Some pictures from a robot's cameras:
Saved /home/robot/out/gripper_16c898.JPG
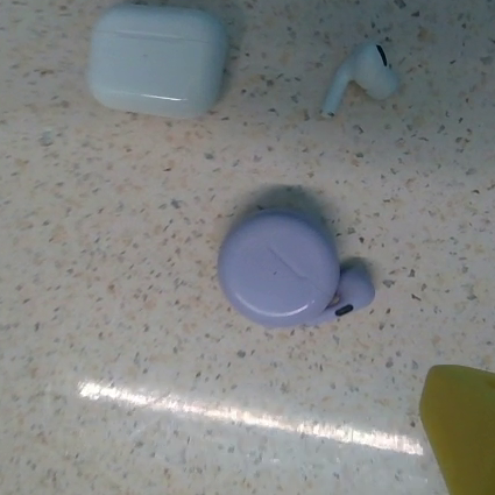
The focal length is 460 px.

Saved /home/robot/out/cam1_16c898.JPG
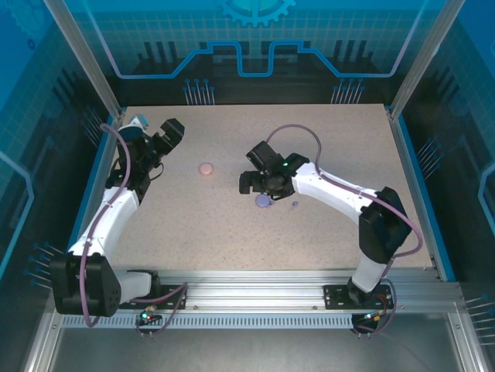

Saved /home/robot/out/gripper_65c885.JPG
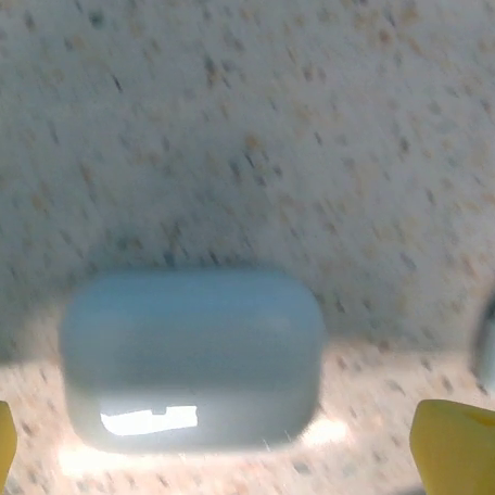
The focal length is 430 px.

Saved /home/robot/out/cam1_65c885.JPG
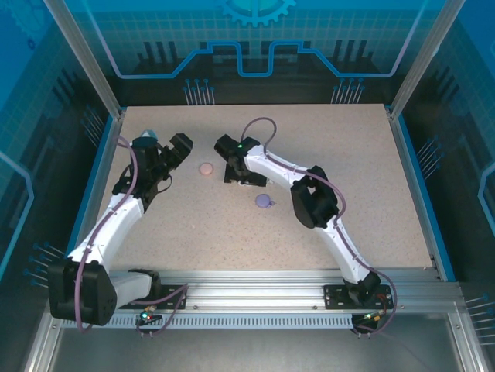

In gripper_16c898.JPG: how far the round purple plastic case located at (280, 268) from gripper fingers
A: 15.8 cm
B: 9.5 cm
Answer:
B
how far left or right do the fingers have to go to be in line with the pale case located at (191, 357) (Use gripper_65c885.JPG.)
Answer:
left: 0.4 cm
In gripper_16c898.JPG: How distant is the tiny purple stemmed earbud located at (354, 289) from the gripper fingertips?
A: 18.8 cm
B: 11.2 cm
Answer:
B
